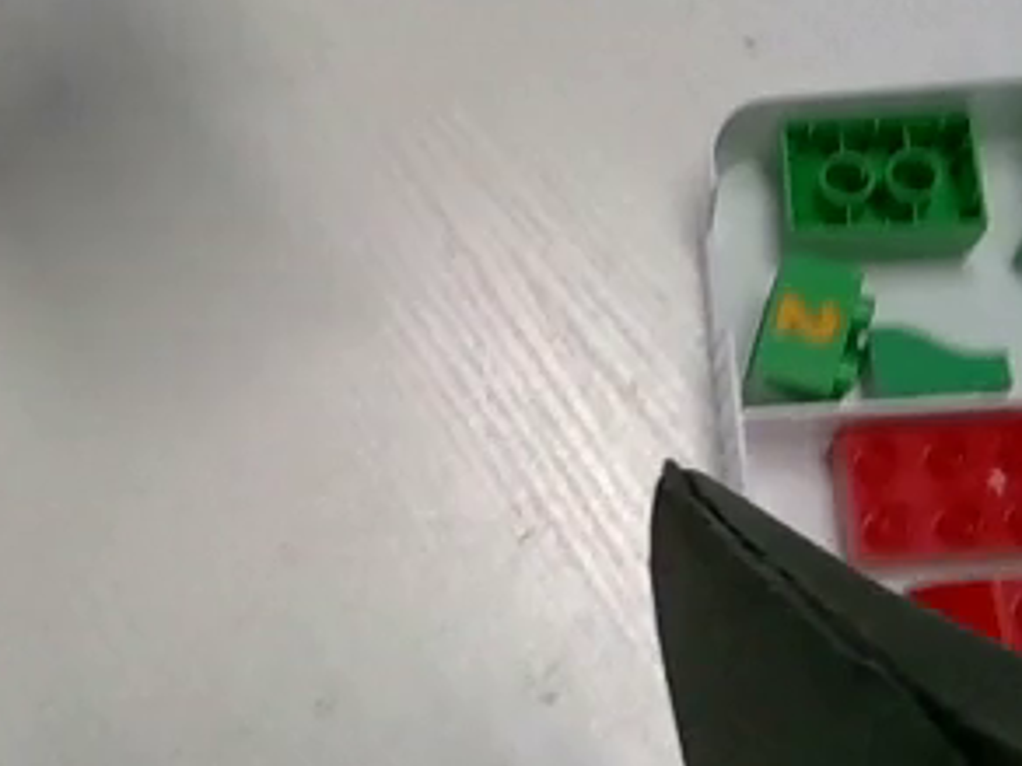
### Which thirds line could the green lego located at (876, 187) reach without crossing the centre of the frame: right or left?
right

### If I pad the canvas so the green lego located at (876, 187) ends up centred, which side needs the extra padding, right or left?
right

